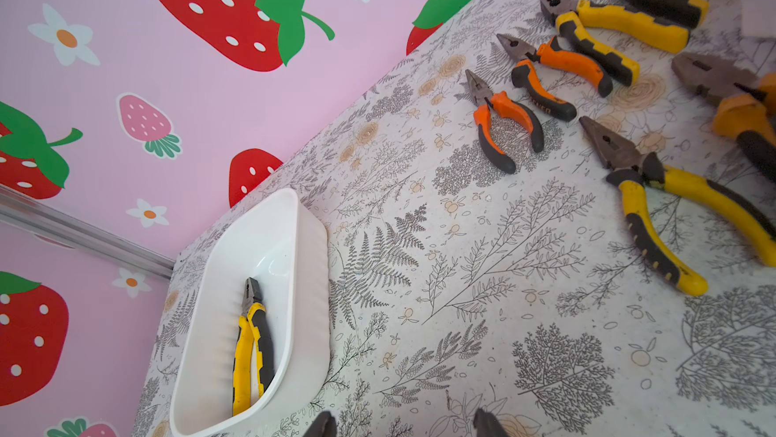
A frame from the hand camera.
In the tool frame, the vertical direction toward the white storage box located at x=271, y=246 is down.
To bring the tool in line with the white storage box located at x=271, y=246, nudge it left.
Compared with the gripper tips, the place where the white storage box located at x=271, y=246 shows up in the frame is higher.
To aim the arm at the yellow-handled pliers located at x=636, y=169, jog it 6.3 inches to the right and 1.7 inches up.
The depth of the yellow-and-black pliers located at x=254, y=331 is 13.3 inches.
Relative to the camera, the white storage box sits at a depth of 16.2 inches.
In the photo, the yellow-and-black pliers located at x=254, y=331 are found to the left of the gripper.
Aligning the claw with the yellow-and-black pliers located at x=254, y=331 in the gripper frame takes 7.1 inches to the left and 5.4 inches down.
